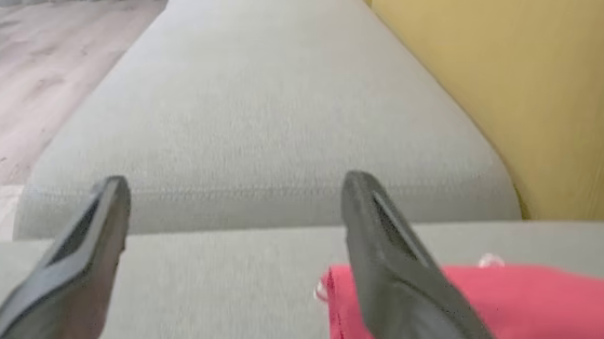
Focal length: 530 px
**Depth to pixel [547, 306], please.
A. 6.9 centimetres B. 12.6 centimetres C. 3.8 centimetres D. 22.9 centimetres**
D

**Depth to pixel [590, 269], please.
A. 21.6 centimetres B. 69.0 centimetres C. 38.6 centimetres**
C

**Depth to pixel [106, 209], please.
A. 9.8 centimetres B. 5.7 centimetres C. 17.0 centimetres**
A

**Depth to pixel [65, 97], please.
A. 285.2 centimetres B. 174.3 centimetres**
B

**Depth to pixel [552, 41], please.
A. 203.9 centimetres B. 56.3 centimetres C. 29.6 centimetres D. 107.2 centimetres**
B

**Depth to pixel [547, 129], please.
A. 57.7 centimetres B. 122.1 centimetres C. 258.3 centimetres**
A

